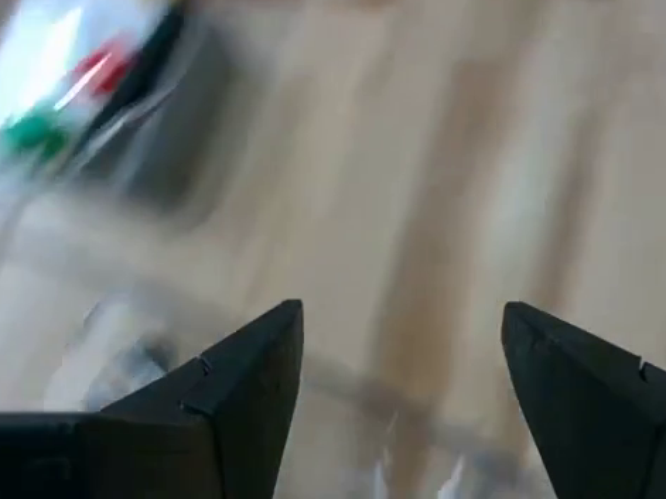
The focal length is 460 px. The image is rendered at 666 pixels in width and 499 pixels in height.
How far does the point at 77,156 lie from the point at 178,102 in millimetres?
74

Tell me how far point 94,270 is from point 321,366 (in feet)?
0.476

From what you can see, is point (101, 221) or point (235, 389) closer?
point (235, 389)

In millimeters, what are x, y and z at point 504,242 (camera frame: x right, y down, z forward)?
(88, -4, 229)

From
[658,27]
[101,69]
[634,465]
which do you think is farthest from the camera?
[101,69]

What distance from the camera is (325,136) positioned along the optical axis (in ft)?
0.854

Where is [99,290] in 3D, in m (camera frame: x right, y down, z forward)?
(-0.133, 0.023, 0.269)

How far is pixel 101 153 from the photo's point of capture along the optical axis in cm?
25.5

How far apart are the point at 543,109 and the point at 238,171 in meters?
0.172

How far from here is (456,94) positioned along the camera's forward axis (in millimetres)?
250

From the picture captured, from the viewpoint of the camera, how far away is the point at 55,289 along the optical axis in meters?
0.275

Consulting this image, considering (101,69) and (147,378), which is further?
(101,69)

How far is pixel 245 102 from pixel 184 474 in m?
0.250

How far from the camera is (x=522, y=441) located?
0.210 m

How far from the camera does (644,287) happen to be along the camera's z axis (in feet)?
0.695

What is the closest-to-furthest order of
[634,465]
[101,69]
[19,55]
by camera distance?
[634,465], [101,69], [19,55]

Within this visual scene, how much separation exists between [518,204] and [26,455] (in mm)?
233

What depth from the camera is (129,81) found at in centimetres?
24.9

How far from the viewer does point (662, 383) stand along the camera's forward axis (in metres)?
0.064

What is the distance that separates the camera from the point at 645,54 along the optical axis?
233mm

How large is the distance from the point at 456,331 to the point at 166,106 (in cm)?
18.8

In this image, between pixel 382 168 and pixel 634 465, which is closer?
pixel 634 465

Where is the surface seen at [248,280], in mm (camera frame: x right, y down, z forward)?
(-46, 17, 253)
